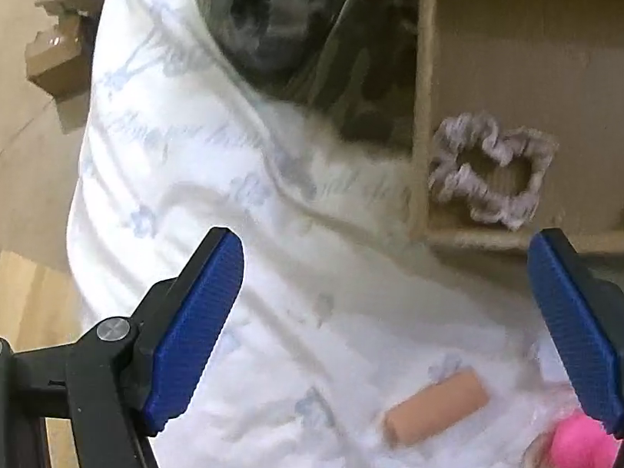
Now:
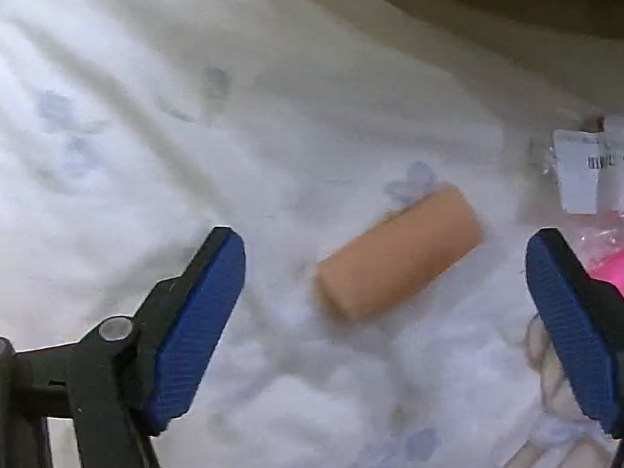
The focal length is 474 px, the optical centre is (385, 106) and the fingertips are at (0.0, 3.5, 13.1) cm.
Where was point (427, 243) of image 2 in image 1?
[454, 401]
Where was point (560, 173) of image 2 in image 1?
[541, 359]
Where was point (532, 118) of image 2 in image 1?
[526, 325]
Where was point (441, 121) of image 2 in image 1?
[465, 328]
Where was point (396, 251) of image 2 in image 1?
[434, 405]
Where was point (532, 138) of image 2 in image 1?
[525, 337]
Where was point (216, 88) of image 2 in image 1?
[325, 306]
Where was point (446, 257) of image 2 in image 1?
[466, 409]
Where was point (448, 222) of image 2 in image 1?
[468, 389]
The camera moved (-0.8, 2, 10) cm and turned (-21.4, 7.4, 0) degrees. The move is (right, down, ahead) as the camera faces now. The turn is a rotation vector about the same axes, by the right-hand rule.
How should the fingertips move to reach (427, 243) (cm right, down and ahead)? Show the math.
Match in image 1: (454, 401)
Lens distortion: too large to triangulate
Depth ≈ 13.9 cm
Right of the camera ≈ 1.3 cm
Down from the camera ≈ 4.2 cm
From the fingertips = (right, down, depth) − fingertips = (1.3, 4.2, 13.9) − (0.0, 3.5, 13.1) = (1.3, 0.7, 0.8) cm
Between the fingers? maybe
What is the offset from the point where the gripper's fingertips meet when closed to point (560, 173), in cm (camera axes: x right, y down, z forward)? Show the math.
Match in image 1: (541, 359)
Lens distortion: too large to triangulate
Depth ≈ 15.0 cm
Right of the camera ≈ 5.9 cm
Down from the camera ≈ 2.2 cm
From the fingertips = (right, down, depth) − fingertips = (5.9, 2.2, 15.0) − (0.0, 3.5, 13.1) = (5.9, -1.3, 1.9) cm
Between the fingers? no
